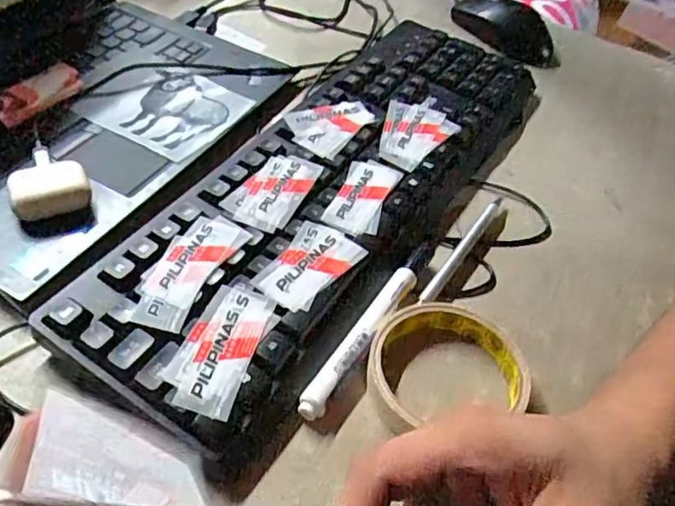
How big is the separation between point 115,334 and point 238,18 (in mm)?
416

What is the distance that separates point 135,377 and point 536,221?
302 mm

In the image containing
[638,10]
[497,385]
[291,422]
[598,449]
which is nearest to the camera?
[598,449]

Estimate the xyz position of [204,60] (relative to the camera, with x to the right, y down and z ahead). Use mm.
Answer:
(-120, -174, 531)

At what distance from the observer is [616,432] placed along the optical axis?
24.0cm

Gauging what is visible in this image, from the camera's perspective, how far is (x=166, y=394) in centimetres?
29.3

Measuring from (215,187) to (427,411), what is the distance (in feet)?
0.639

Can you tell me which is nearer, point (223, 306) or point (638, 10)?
point (223, 306)

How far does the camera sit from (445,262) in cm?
40.4

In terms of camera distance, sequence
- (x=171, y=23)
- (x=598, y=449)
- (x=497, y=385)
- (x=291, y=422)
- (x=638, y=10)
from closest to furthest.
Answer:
(x=598, y=449) < (x=291, y=422) < (x=497, y=385) < (x=171, y=23) < (x=638, y=10)

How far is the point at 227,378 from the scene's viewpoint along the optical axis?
30.2 centimetres

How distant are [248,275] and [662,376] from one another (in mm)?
216

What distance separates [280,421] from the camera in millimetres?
307

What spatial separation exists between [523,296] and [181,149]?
0.268 metres

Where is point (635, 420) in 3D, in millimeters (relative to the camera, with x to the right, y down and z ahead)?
(121, 68, 247)

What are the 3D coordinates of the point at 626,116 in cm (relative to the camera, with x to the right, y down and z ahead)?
(27.6, -13.1, 58.1)

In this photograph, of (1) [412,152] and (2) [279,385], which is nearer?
(2) [279,385]

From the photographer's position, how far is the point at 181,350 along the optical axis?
308mm

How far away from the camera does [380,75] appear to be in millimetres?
505

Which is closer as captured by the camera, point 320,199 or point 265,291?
point 265,291

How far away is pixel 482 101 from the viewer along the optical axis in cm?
50.3

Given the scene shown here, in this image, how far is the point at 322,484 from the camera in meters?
0.287

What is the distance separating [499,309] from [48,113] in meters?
0.368
